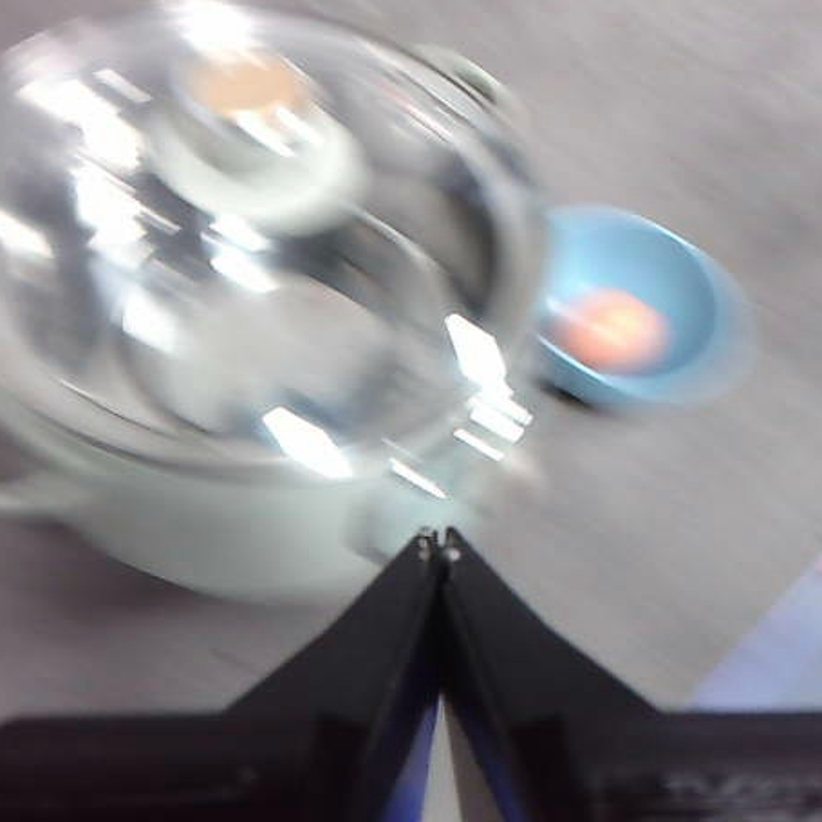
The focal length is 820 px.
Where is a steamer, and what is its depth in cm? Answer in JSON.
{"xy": [210, 391], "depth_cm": 37.4}
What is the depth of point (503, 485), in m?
0.44
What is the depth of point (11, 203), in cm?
34.3
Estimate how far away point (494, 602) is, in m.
0.10
